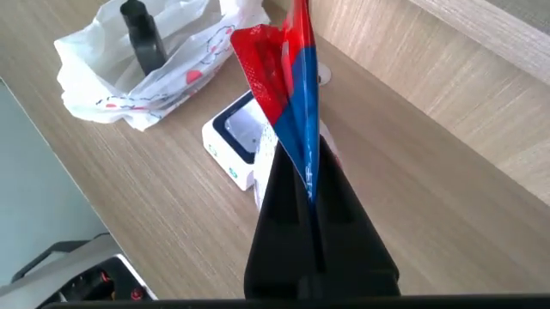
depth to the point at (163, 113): 419 mm
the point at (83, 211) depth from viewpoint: 1057 mm
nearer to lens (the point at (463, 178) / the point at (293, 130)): the point at (293, 130)
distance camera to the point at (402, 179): 420 mm
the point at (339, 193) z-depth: 87 mm
